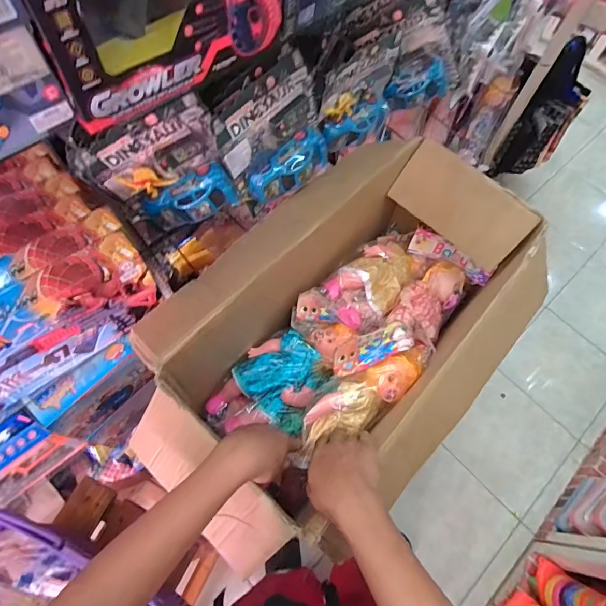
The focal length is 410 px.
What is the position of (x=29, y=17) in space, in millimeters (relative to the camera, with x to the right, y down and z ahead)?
(-212, -221, 317)

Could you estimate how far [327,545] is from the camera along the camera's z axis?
19.14 inches

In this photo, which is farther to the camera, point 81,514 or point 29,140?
point 81,514

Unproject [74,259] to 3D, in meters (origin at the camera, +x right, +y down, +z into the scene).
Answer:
(-0.321, -0.061, 0.574)

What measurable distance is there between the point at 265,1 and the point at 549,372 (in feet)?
5.441

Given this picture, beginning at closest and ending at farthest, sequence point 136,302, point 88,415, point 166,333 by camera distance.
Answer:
point 166,333, point 136,302, point 88,415

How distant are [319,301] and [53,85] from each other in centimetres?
54.6

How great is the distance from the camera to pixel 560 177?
2.063m

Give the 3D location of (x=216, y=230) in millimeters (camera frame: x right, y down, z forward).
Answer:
(-213, -177, 1003)

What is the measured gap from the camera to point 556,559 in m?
1.218

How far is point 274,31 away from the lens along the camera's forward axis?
0.470m

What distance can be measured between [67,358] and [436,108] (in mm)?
1260

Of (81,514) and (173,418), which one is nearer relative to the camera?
(173,418)

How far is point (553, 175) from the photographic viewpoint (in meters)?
2.073

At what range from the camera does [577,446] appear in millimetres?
1491

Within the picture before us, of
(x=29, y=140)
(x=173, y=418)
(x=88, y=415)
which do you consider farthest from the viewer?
(x=88, y=415)

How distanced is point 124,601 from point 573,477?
155.2cm

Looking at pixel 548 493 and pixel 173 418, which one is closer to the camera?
pixel 173 418

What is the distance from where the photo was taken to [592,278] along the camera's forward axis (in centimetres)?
176.6

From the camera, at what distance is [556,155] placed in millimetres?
2144

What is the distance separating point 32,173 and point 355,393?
23.88 inches

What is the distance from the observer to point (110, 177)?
0.628 m

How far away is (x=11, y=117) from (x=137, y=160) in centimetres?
25.5
